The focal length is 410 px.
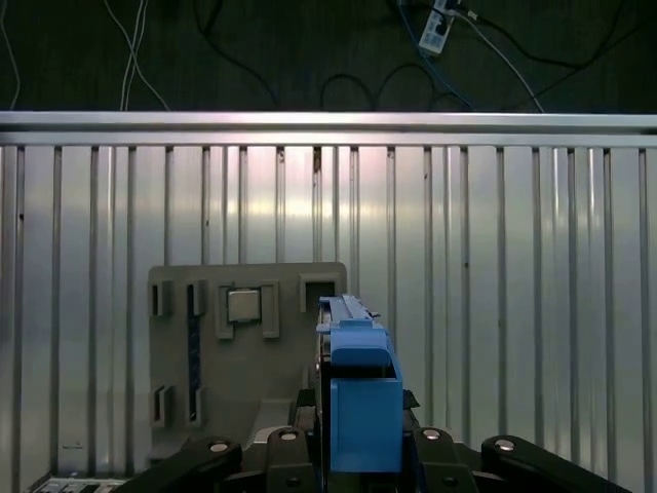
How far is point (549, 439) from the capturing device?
17.16 inches

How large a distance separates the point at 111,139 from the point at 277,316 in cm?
26.3

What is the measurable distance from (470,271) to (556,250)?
0.326 ft

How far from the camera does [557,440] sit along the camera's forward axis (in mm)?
437

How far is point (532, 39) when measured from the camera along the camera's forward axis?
4.278 feet

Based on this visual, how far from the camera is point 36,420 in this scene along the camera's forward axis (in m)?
0.428

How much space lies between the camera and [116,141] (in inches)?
17.18

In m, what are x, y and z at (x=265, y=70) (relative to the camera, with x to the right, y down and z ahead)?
(-0.192, -0.571, 1.280)

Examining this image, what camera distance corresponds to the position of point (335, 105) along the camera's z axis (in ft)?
4.198

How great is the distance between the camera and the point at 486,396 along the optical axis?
0.436 metres

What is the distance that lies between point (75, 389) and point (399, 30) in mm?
1309

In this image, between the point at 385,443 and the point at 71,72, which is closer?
the point at 385,443

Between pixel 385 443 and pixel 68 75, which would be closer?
pixel 385 443

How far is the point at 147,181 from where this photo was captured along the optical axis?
437 millimetres

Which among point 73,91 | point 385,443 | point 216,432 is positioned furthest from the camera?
point 73,91

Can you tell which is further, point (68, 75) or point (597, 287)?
point (68, 75)

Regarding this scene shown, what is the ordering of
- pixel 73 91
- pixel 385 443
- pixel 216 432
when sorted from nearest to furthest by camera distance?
pixel 385 443 → pixel 216 432 → pixel 73 91

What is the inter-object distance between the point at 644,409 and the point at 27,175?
71.6 centimetres

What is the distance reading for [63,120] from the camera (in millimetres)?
434

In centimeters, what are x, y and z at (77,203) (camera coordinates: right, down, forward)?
(-26.8, -5.1, 43.5)

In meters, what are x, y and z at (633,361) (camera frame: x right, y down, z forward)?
(0.336, 0.120, 0.440)

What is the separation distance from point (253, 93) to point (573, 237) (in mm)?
1083

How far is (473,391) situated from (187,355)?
302 mm
